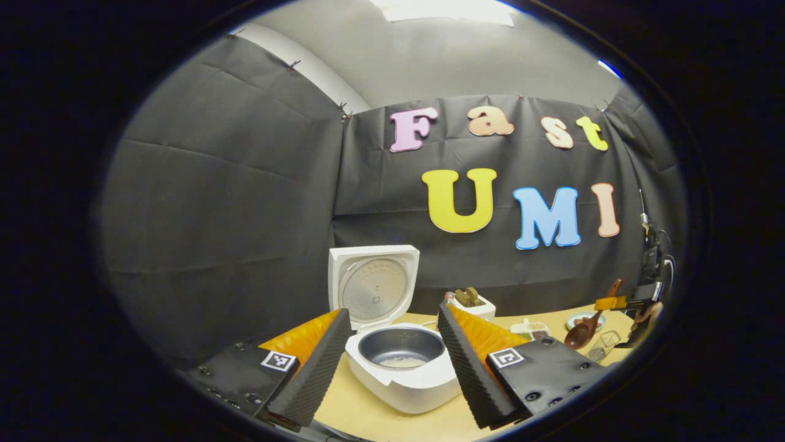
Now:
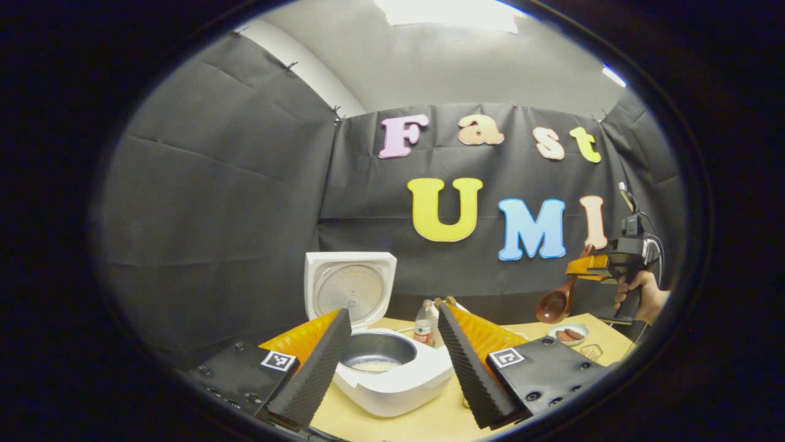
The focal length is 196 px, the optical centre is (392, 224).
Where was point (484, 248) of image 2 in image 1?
[502, 238]
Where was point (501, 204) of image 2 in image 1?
[516, 193]
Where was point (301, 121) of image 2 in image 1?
[309, 119]
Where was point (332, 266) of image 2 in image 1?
[356, 261]
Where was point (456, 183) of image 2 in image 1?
[470, 173]
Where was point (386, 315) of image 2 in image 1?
[409, 310]
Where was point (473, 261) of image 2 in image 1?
[491, 251]
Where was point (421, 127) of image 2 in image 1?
[430, 120]
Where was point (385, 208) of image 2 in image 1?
[400, 201]
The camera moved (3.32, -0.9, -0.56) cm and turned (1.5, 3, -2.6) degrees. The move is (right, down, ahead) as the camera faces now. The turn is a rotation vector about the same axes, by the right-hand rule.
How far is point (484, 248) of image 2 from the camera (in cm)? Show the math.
Match in image 1: (502, 238)
Lens distortion: too large to triangulate
Depth ≈ 82.4 cm
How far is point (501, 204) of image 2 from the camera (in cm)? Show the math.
Match in image 1: (516, 193)
Lens distortion: too large to triangulate
Depth ≈ 82.7 cm
